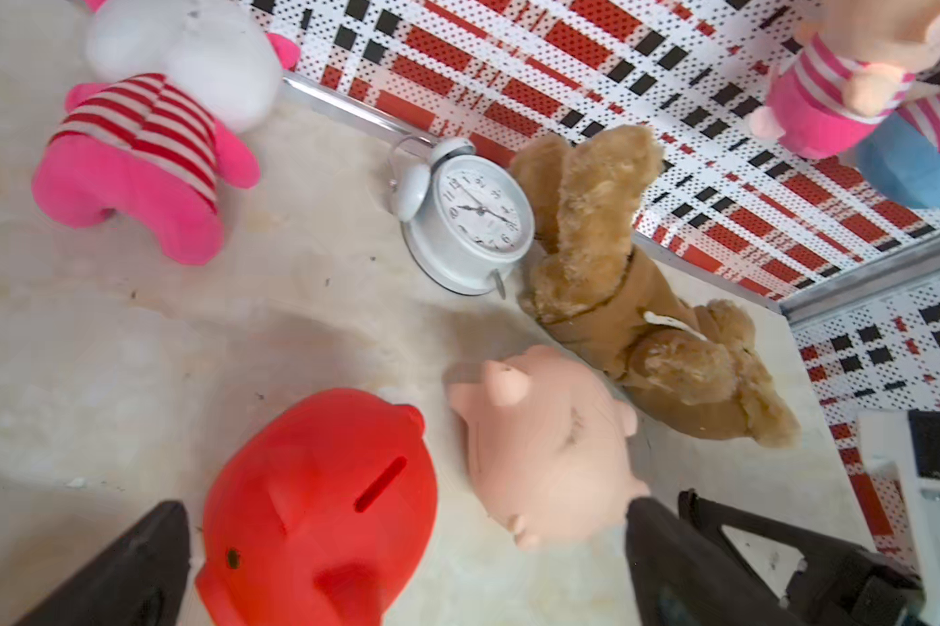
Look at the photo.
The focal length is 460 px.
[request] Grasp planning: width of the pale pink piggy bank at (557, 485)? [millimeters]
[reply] 116 millimeters
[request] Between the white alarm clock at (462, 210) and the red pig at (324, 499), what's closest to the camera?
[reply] The red pig is nearer.
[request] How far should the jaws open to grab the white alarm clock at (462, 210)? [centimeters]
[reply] Somewhere near 11.4 centimeters.
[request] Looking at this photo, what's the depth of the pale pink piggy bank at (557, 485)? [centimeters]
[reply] About 26.7 centimeters.
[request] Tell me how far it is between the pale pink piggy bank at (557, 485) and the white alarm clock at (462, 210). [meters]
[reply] That's roughly 0.216 meters.
